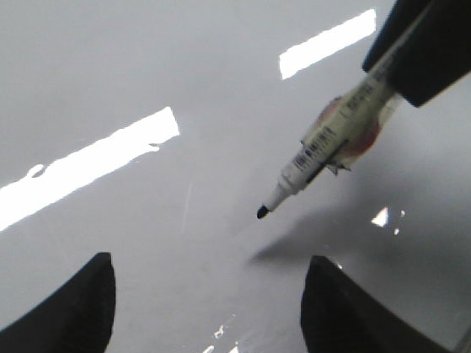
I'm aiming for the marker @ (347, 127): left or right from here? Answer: right
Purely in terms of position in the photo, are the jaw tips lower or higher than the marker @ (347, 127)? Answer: In the photo, the jaw tips appear lower than the marker @ (347, 127).
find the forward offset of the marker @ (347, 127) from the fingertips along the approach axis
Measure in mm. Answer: 88 millimetres along the approach axis.
